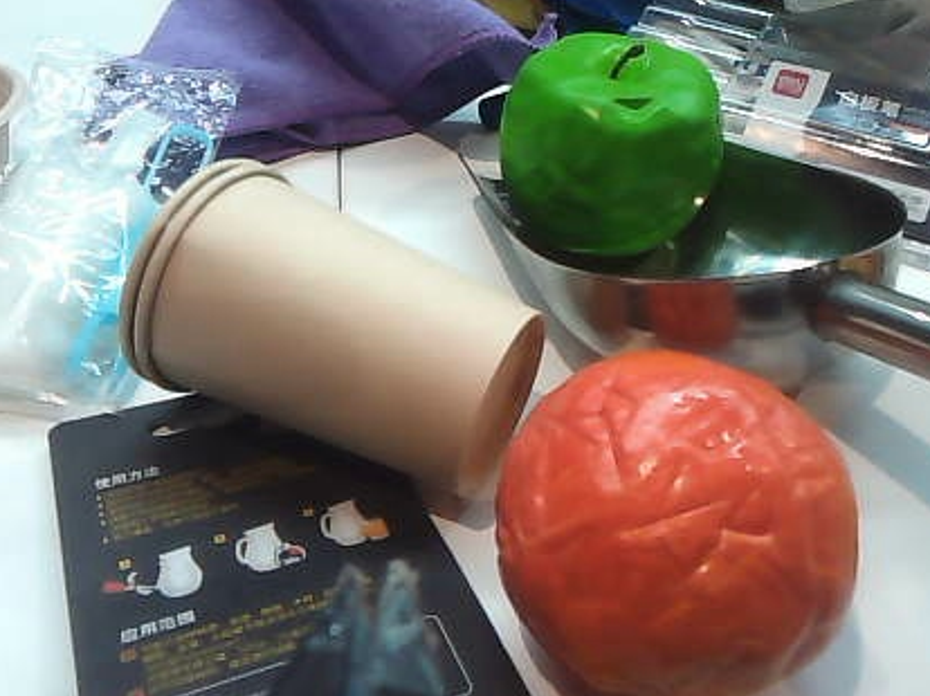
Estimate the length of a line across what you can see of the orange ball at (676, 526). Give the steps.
True size ≈ 7.5 cm
Edges: (524, 627), (824, 429)
Apparent size = √((824 − 524)² + (627 − 429)²) = 359 px
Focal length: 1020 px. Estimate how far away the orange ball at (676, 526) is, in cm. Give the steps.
Distance = focal length × true size / apparent size = 1020 × 7.5 / 359 = 21.3 cm
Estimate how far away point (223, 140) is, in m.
0.42
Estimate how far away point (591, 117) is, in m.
0.34
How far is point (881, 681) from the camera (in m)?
0.24
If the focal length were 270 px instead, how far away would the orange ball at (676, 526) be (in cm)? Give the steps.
Distance = focal length × true size / apparent size = 270 × 7.5 / 359 = 5.6 cm
